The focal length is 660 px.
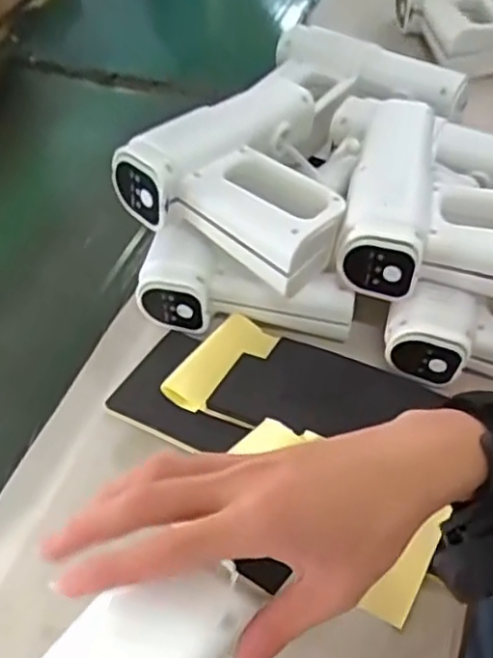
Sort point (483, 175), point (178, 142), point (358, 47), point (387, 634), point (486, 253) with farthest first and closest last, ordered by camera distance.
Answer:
point (358, 47) → point (483, 175) → point (178, 142) → point (486, 253) → point (387, 634)

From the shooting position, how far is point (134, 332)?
0.588 meters

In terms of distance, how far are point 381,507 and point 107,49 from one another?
1181mm

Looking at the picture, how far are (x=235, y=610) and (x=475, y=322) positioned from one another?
0.332m

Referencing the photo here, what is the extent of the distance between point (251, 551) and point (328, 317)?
30.5 centimetres

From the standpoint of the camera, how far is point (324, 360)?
525 mm

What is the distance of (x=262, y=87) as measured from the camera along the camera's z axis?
0.630m

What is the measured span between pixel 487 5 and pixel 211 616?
84.3cm

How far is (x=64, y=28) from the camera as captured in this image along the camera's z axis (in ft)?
4.056

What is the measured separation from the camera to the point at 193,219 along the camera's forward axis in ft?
1.790

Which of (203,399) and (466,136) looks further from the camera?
(466,136)

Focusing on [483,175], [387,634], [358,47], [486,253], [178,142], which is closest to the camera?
[387,634]

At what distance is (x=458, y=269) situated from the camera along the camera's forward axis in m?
0.495

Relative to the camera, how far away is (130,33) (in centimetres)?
124.2

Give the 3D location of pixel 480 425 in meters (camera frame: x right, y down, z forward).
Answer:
(0.115, 0.048, 0.311)

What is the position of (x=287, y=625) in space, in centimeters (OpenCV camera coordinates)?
(1.8, 13.1, 27.5)

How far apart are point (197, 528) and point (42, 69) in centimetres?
78.0

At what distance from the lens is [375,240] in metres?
0.484

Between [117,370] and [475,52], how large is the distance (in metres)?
0.539

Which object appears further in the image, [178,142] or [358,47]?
[358,47]

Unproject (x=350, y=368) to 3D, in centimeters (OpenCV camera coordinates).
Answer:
(8.3, 3.2, 51.8)

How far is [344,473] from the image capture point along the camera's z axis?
276mm

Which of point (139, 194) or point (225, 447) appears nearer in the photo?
point (225, 447)
